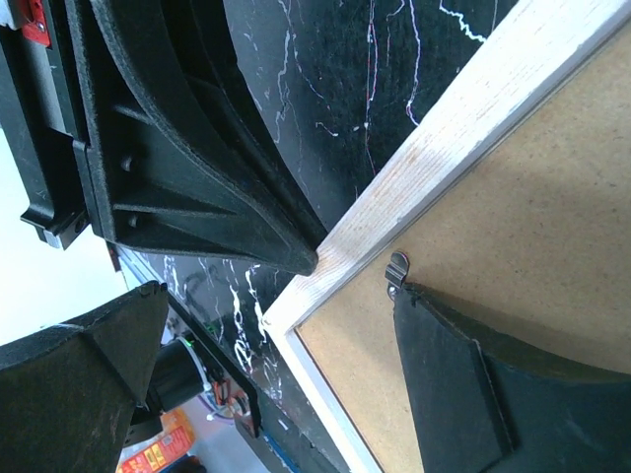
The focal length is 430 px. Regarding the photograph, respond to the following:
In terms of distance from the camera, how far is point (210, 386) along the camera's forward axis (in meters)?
0.422

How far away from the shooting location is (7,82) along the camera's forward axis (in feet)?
0.355

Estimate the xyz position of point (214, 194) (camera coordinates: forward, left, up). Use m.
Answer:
(0.151, 0.036, 0.015)

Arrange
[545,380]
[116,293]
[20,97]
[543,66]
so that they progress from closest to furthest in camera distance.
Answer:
[545,380], [543,66], [20,97], [116,293]

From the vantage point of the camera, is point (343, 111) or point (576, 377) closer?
point (576, 377)

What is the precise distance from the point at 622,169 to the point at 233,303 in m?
0.275

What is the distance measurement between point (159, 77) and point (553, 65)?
0.094 m

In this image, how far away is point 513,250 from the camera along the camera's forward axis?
0.374 feet

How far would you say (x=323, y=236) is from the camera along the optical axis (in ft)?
0.580

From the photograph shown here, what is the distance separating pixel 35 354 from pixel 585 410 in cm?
9.0

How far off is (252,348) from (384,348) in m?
0.174

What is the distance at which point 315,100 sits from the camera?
16.9cm

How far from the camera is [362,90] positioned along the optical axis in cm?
14.9

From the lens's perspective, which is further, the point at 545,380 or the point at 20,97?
the point at 20,97

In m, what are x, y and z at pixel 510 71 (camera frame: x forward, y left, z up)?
(0.089, -0.040, 0.034)

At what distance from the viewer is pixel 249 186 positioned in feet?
0.476

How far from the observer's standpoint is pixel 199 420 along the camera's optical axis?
623mm
